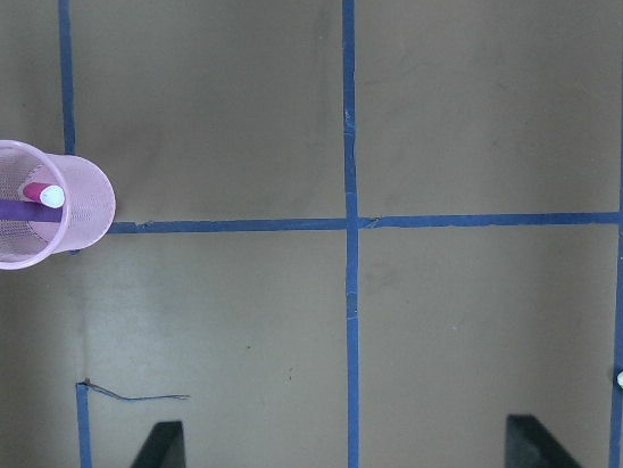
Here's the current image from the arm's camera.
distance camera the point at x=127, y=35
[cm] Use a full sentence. The range from the camera to the point at x=127, y=35 is 45.4 centimeters.
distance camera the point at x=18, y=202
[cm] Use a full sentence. The range from the camera to the point at x=18, y=202 is 39.5 centimeters.
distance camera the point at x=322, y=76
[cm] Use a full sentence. The range from the camera to the point at x=322, y=76 is 45.7 centimeters.
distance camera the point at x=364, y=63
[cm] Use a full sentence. The range from the camera to the point at x=364, y=63 is 45.7 centimeters.
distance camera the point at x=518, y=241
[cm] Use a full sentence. The range from the camera to the point at x=518, y=241 is 46.9 centimeters.
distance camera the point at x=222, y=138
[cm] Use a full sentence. The range from the camera to the point at x=222, y=138 is 46.1 centimeters.
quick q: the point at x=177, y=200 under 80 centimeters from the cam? yes
